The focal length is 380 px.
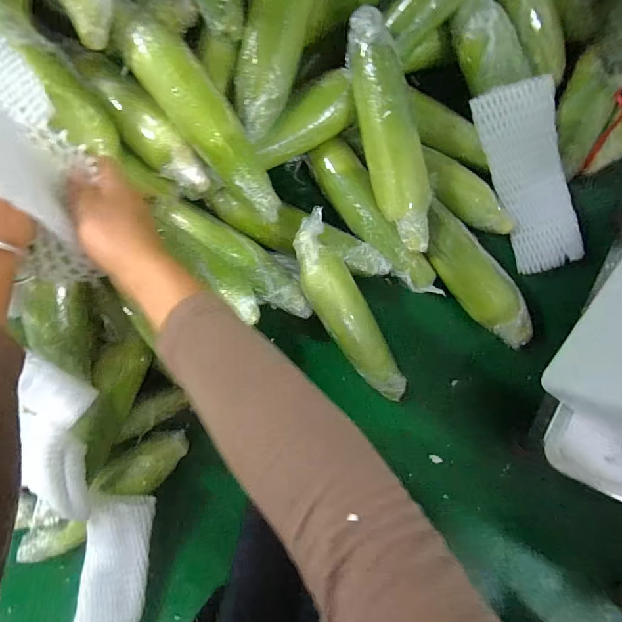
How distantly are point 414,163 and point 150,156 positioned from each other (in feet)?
0.877

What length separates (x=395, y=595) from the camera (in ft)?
0.546

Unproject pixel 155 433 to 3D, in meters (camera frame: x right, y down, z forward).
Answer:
(-0.183, 0.144, 0.441)

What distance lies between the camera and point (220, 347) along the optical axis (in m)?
0.247

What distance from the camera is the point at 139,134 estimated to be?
37.6 centimetres

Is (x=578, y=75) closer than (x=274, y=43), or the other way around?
(x=274, y=43)

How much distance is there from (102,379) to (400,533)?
32.4cm

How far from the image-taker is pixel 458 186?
43.9 cm

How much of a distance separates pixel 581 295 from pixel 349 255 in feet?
0.872

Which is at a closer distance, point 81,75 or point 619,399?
point 619,399

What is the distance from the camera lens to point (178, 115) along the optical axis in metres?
0.356

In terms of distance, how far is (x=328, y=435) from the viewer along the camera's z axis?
198mm

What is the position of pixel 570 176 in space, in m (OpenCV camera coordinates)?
(0.311, -0.161, 0.456)

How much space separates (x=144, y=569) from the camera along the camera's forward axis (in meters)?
0.443

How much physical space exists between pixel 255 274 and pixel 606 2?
477 mm

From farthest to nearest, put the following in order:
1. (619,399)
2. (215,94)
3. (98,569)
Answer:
1. (98,569)
2. (215,94)
3. (619,399)

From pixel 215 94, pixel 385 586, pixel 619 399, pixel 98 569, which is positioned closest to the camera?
pixel 385 586

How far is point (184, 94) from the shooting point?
344 mm

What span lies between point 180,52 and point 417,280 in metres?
0.322

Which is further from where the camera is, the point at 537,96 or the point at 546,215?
the point at 546,215

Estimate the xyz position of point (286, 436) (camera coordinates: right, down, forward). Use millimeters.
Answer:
(-13, 68, 204)

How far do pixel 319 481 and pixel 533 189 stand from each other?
16.44 inches

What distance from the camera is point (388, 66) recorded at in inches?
14.05
